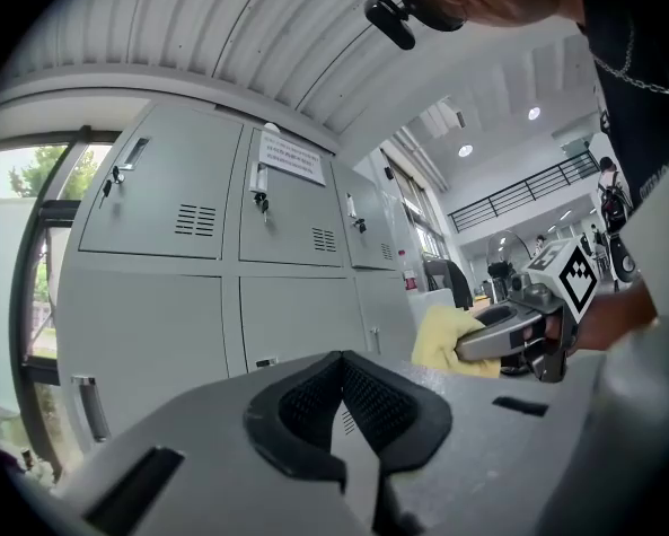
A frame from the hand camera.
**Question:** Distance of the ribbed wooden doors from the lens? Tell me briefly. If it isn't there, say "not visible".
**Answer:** not visible

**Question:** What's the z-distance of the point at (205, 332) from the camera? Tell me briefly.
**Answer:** About 22cm.

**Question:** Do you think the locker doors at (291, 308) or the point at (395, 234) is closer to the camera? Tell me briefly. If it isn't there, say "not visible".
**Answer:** The locker doors at (291, 308) is the nearer one.

